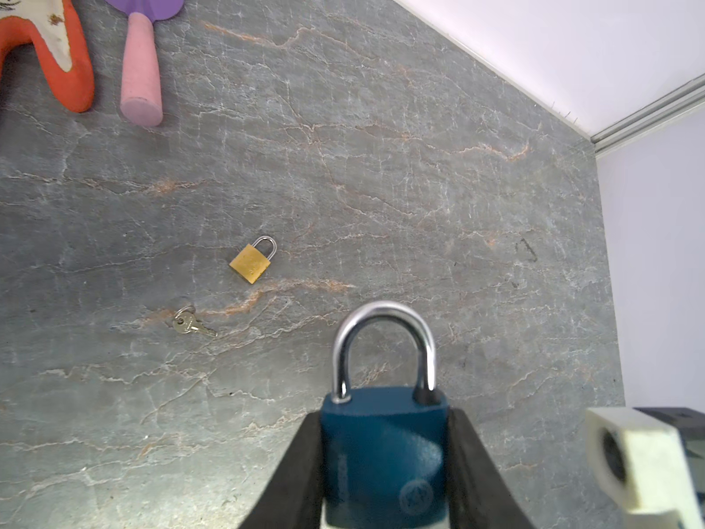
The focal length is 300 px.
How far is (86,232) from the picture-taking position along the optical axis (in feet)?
0.787

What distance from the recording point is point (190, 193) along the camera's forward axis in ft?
0.892

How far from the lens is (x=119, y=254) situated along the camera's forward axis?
0.802ft

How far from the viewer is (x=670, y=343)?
439 millimetres

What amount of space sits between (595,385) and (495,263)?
0.829ft

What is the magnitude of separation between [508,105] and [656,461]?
20.94 inches

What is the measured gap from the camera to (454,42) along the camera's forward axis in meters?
0.468

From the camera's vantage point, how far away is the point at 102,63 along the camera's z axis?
26.7cm

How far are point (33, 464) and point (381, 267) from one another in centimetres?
28.5

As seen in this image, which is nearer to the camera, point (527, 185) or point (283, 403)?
point (283, 403)

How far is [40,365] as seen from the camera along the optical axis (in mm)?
217

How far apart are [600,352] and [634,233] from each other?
0.767 ft

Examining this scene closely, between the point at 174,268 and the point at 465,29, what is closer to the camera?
the point at 174,268

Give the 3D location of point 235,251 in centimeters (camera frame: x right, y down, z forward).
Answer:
(-10.2, -1.1, 27.6)

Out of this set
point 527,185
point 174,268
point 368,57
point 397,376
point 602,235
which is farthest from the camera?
point 602,235

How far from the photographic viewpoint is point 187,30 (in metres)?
0.300

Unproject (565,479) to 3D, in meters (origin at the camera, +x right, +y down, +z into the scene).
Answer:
(0.280, 0.263, 0.371)

